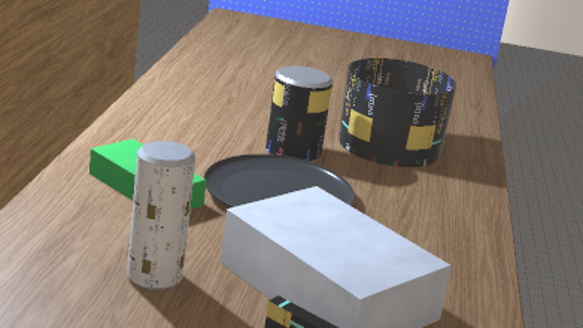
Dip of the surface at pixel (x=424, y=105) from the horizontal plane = 89°
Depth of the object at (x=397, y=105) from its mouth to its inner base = 10.0 centimetres
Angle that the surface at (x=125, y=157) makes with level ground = 1°
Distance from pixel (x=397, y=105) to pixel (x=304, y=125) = 12.5 centimetres
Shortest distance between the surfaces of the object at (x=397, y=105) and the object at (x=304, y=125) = 4.0 centimetres
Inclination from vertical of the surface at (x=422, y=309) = 0°
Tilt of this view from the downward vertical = 67°
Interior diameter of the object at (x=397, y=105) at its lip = 14.5 centimetres
